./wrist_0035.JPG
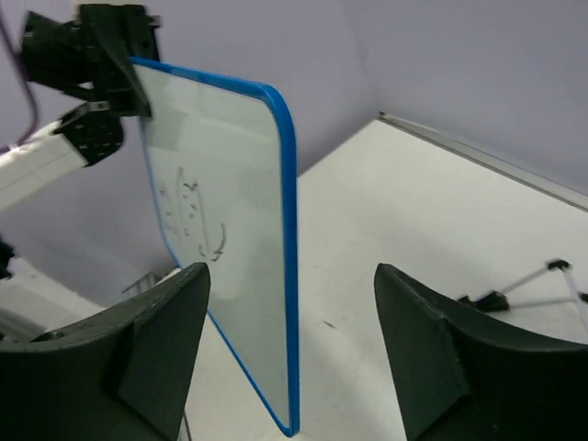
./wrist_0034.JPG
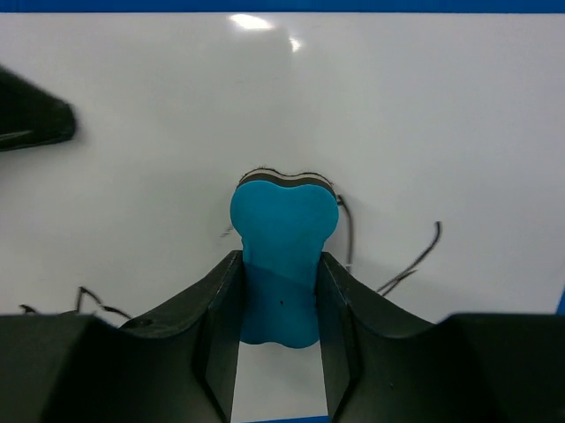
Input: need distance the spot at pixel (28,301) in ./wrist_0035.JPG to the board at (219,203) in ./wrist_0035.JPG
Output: Somewhere around 47.1cm.
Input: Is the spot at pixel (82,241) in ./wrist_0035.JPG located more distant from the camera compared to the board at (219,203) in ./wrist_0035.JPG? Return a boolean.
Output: true
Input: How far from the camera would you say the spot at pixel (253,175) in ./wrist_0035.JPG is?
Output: It's roughly 16.7cm from the lens.
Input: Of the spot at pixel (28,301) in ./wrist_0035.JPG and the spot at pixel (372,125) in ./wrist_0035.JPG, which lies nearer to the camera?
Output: The spot at pixel (28,301) in ./wrist_0035.JPG.
